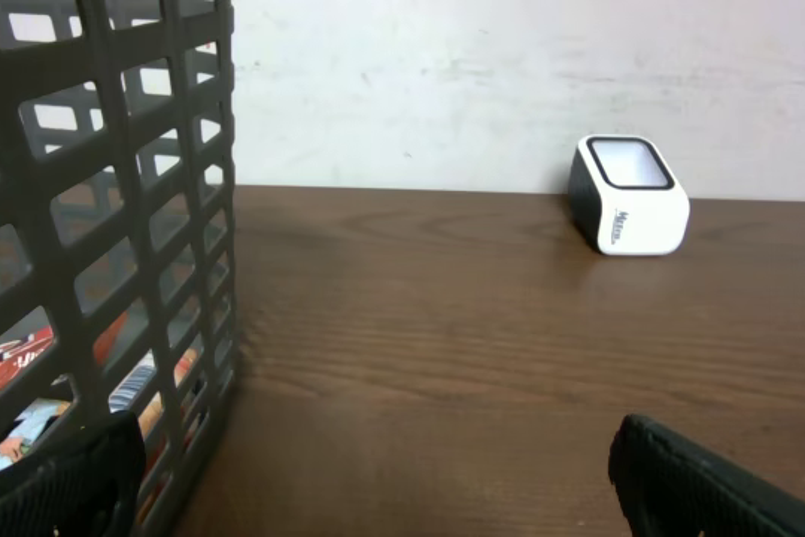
Does a push to the left in the image carry the snack packet at column 6, row 358 away from or toward the scanner?
=> away from
In a horizontally flipped copy of this photo, which side would the scanner be on compared with the snack packet at column 6, row 358, left or right?
=> left
If the two objects were slid sideways until they lined up along the camera's line of sight, which would be blocked from view, the scanner or the snack packet at column 6, row 358?
=> the scanner
Reading the picture as a north-up map, is the snack packet at column 6, row 358 further south than the scanner?
=> yes
If you convert top-origin pixel y to y-up coordinates using y' = height - y, which has the smaller y', the scanner or the snack packet at column 6, row 358?
=> the snack packet
If a ripple spread out evenly in all directions from the camera, which object would it pass second, the snack packet at column 6, row 358 or the scanner?
=> the scanner
